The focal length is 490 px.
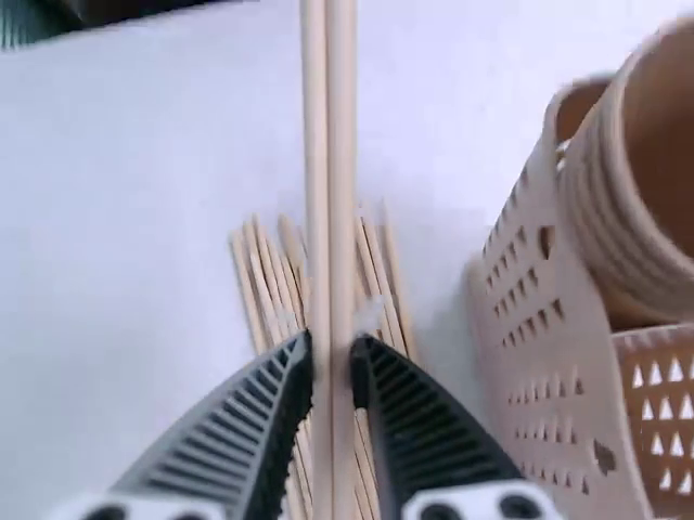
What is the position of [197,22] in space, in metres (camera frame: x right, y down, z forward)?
(-0.116, -0.184, 0.380)

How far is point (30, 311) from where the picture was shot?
318mm

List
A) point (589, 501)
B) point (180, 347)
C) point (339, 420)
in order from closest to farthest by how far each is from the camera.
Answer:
point (339, 420), point (589, 501), point (180, 347)

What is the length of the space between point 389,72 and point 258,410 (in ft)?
0.993

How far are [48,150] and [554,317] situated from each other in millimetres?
358

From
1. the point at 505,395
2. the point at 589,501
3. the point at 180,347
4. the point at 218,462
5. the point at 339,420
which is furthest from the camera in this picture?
the point at 180,347

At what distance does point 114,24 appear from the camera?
107.3cm

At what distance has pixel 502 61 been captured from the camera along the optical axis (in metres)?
0.341

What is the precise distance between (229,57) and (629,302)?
0.328 metres

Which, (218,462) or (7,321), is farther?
(7,321)

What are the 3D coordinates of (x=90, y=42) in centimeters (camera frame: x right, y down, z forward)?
(-20.3, -17.2, 38.7)

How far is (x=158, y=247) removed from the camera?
0.324 m

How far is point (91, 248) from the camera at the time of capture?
32.9 cm

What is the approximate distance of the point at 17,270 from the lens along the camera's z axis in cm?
32.8

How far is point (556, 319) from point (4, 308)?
0.333 metres

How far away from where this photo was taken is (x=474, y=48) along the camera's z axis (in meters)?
0.347

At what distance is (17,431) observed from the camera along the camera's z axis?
11.53 inches

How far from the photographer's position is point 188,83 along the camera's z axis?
0.363 meters

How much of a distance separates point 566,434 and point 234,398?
5.02 inches

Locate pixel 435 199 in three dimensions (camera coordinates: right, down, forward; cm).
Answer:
(5.7, -4.0, 31.7)

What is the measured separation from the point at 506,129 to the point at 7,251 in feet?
1.139

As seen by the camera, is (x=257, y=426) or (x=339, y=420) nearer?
(x=257, y=426)

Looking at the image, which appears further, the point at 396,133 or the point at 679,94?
the point at 396,133
